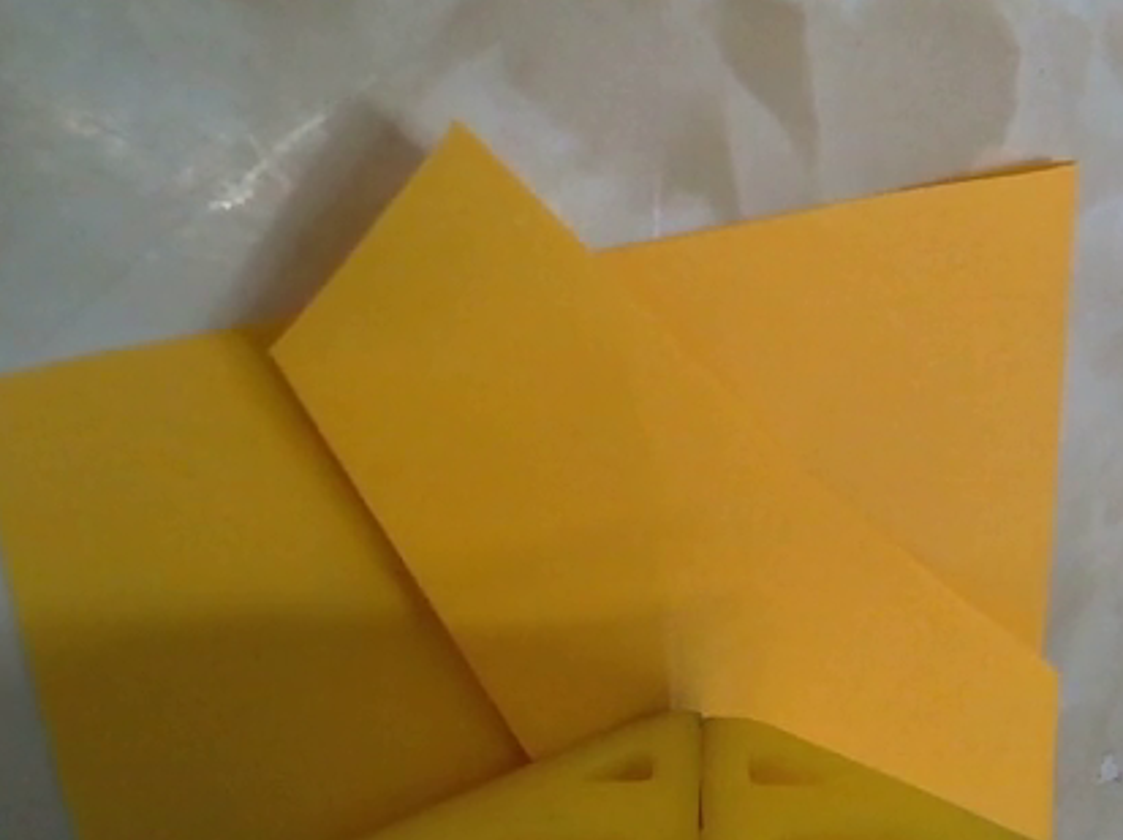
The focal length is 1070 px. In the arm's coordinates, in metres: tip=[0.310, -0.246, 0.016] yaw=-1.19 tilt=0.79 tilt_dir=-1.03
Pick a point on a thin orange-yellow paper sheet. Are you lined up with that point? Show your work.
Thin orange-yellow paper sheet: pixel (629, 555)
Going straight down, the gripper lands at: (682, 759)
Error right in the picture ≈ -0.007 m
Error up in the picture ≈ 0.025 m
Picture right, in the arm's axes = (cos(yaw), sin(yaw)) = (cos(-1.19), sin(-1.19)) = (0.372, -0.928)
Picture up, in the arm's axes = (-sin(yaw), cos(yaw)) = (0.928, 0.372)
Move = error right × picture right + error up × picture up = -0.007 × (0.372, -0.928) + 0.025 × (0.928, 0.372) = (0.021, 0.016) m
Target = tip + move = (0.310, -0.246) + (0.021, 0.016) = (0.331, -0.230) m
Distance to move = √(0.021² + 0.016²) = 0.026 m
Lined up (within 0.02 m)? 0.026 ≥ 0.02, so no
